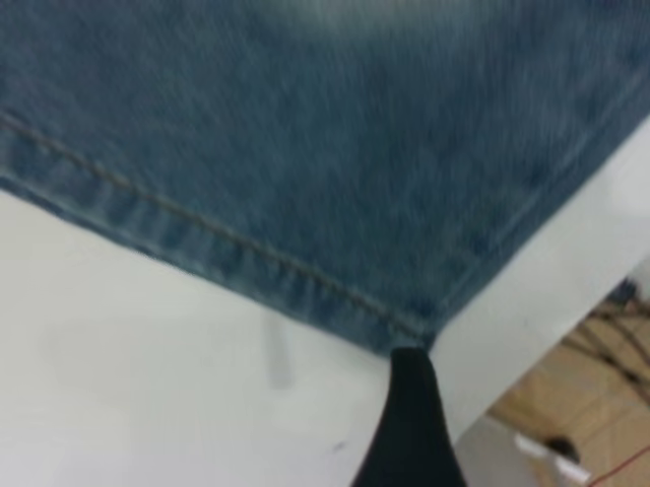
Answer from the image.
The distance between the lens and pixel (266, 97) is 18.6 cm.
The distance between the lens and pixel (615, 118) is 18.4 cm.
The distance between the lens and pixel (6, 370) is 23.2 cm.
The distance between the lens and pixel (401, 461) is 8.6 cm.
